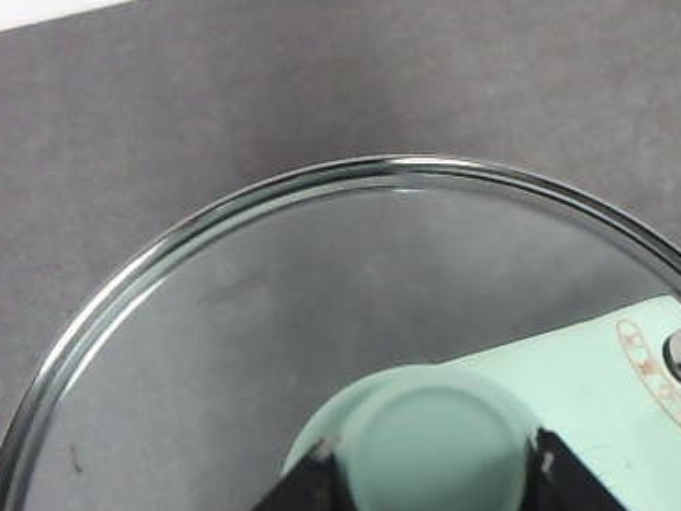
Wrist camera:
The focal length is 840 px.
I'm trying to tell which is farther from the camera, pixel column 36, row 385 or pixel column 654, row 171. pixel column 654, row 171
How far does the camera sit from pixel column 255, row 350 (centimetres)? ~19.7 centimetres
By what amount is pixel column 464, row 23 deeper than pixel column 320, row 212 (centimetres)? ~35.0 centimetres
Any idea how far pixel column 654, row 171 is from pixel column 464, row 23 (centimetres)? ~15.4 centimetres
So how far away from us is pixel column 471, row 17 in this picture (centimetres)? ~53.4 centimetres
